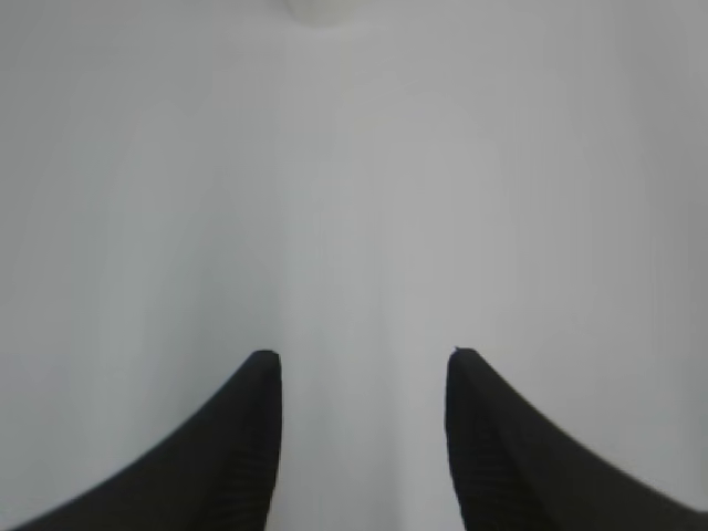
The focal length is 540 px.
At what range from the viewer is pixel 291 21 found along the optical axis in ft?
1.473

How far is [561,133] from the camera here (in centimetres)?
40.1

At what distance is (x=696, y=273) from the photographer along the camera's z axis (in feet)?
1.164

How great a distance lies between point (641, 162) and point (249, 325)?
0.295m

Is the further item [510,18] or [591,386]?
[510,18]

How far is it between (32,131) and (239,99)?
15.3 centimetres

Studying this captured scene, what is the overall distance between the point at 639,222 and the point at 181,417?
0.320 metres

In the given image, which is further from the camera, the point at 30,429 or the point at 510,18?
the point at 510,18

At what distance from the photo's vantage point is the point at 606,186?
15.04 inches

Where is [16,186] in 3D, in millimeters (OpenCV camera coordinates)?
(-239, -43, 388)

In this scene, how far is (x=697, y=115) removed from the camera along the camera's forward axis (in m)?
0.405

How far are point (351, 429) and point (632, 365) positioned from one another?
6.85 inches

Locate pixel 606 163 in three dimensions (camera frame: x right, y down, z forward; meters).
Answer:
(0.180, -0.060, 0.390)

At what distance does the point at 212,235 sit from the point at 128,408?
0.393ft

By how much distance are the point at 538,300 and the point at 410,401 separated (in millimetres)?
105

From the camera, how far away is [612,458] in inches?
12.25

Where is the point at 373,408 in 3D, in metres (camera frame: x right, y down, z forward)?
(0.011, 0.096, 0.324)

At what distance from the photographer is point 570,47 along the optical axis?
17.09 inches

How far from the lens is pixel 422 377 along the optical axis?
0.331 meters

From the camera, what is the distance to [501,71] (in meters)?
0.425

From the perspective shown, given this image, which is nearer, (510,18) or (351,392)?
(351,392)
